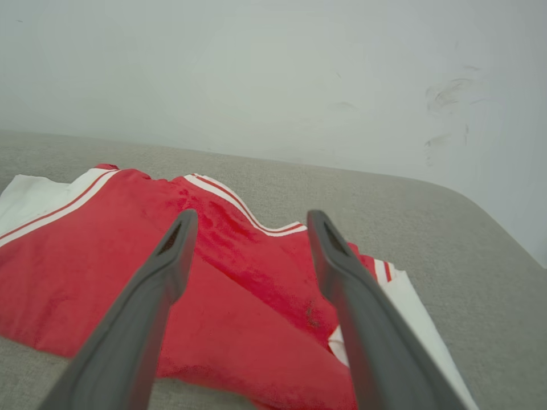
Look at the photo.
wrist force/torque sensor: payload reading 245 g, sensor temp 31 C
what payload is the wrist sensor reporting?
245 g
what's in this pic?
A red garment with white sections and striped trim lies on a grey surface in front of a pale wall, with two dark gripper fingers in the foreground.
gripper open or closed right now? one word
Open
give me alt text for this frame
Gripper fingers over a red and white garment on a grey surface.
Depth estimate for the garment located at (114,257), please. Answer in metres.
0.181 meters
